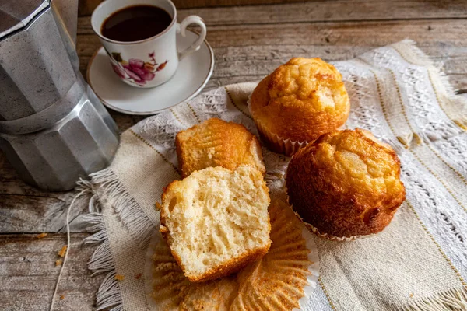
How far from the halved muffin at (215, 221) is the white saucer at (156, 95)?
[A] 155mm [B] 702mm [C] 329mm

A

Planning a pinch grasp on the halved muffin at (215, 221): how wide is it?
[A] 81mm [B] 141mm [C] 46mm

A

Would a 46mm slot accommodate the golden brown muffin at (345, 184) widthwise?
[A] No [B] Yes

A

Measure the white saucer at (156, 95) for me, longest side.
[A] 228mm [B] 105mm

B

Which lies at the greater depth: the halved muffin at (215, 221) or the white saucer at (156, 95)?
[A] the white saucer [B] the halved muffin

A

